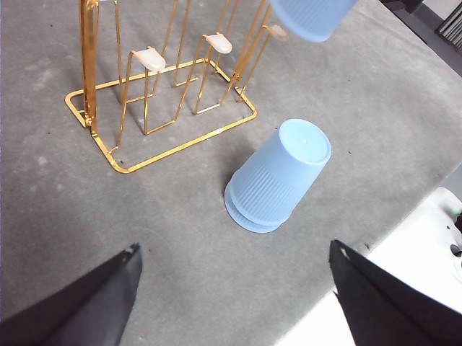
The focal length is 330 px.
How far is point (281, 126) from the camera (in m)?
0.313
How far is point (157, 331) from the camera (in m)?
0.303
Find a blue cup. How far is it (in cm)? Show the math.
Pixel: (263, 191)
Endpoints: (250, 156), (304, 194)
Span in the image = sqrt((304 - 250)**2 + (194 - 156)**2) = 66 px
Real span ~ 7.0 cm
Distance = focal length * real span / span in the image = 330 * 7.0 / 66 = 35.0 cm
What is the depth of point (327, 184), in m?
0.474
